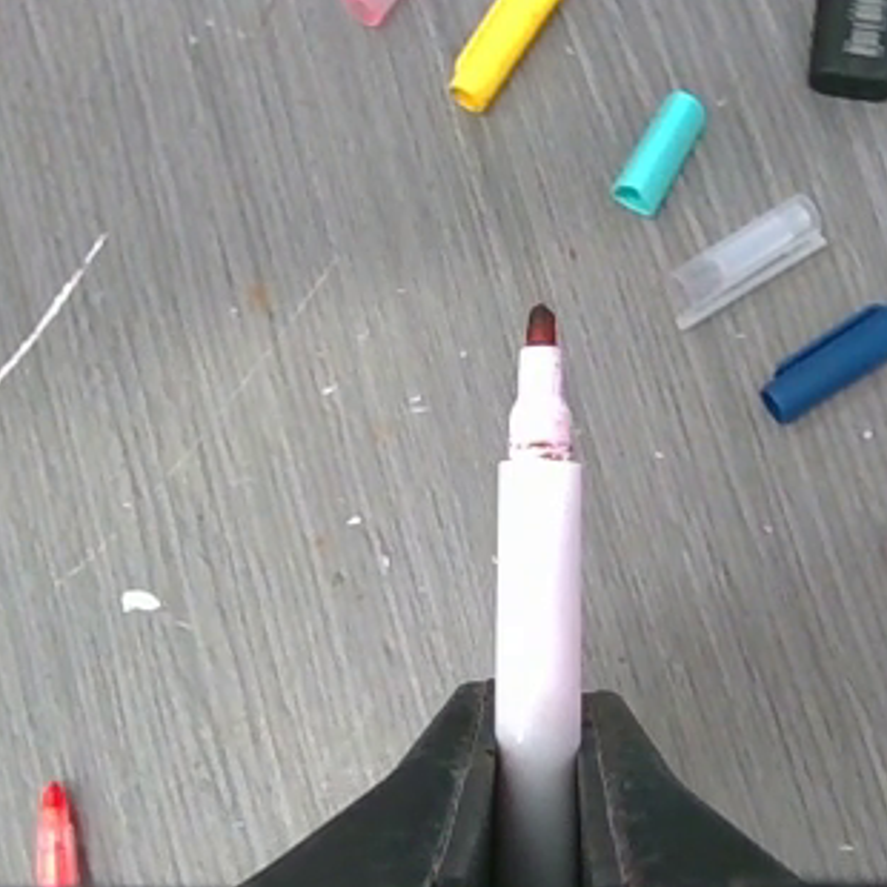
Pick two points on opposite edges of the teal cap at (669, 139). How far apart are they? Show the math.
Real size ≈ 3.1 cm
Opposite edges: (630, 207), (694, 99)
Size in pixels = √((694 − 630)² + (207 − 99)²) = 126 px
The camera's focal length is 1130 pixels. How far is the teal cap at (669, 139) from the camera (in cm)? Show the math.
Depth = focal length × real size ÷ size in pixels = 1130 × 3.1 ÷ 126 = 27.8 cm
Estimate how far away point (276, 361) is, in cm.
28.8
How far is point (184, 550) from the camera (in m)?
0.283
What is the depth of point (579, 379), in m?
0.286
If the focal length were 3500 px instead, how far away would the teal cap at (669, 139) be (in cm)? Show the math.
Depth = focal length × real size ÷ size in pixels = 3500 × 3.1 ÷ 126 = 86.1 cm
